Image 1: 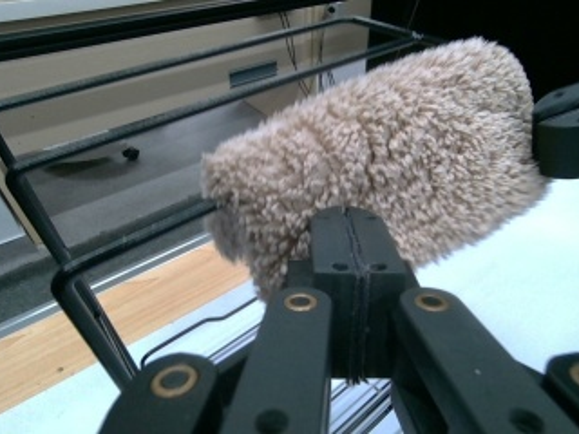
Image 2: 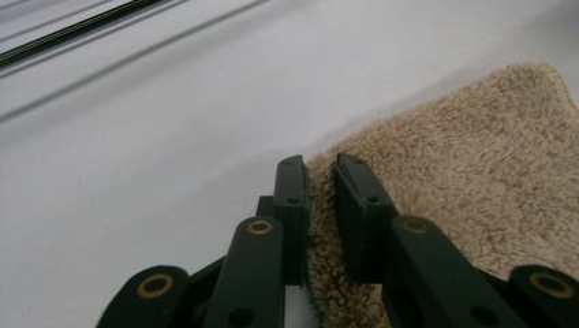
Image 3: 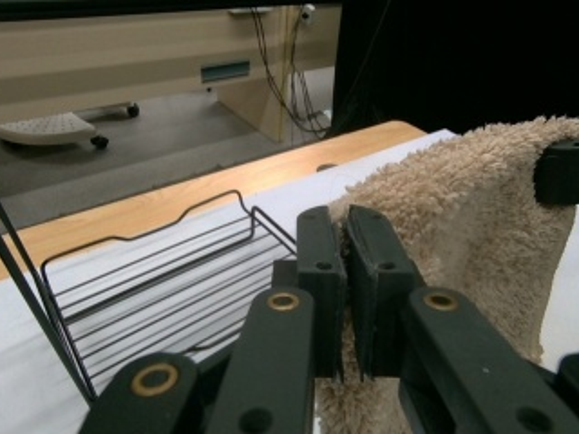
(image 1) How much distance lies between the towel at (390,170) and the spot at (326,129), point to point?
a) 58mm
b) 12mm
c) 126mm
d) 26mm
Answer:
d
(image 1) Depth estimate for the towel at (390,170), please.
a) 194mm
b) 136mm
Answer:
b
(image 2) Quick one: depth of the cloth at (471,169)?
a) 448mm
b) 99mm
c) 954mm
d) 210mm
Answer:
b
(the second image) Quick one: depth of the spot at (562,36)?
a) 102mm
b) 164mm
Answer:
b
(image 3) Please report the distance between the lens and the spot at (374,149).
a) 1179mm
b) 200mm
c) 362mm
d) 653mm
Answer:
d
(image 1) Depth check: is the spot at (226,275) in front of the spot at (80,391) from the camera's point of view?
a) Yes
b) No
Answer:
b
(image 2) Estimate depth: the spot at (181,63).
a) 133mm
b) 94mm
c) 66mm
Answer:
a
